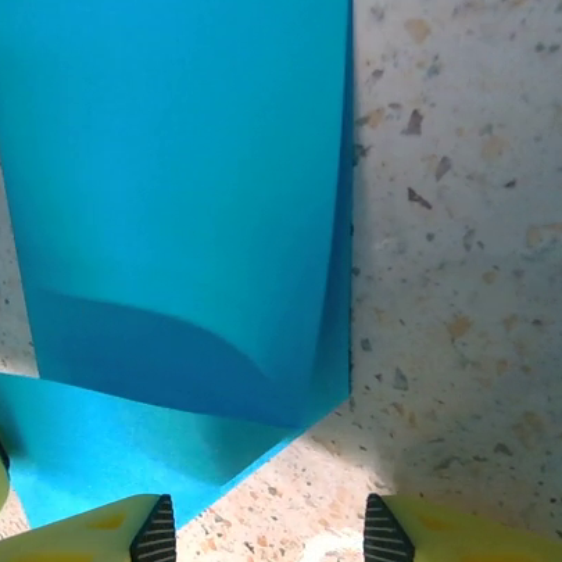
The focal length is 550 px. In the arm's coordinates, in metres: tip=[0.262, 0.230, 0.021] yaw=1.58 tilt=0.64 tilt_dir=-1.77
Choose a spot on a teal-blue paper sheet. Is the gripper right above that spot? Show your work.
Teal-blue paper sheet: at (174, 113)
Going straight down, the gripper lands at: (316, 476)
Gap right in the image ≈ -0.029 m
Gap up in the image ≈ 0.067 m
Image right, in the arm's axes = (cos(yaw), sin(yaw)) = (cos(1.58), sin(1.58)) = (-0.009, 1.000)
Image up, in the arm's axes = (-sin(yaw), cos(yaw)) = (-1.000, -0.009)
Move = gap right × image right + gap up × image up = -0.029 × (-0.009, 1.000) + 0.067 × (-1.000, -0.009) = (-0.067, -0.030) m
Goal = tip + move = (0.262, 0.230) + (-0.067, -0.030) = (0.195, 0.200) m
Length of the move = √((-0.067)² + (-0.030)²) = 0.073 m
Lined up (within 0.02 m)? 0.073 ≥ 0.02, so no
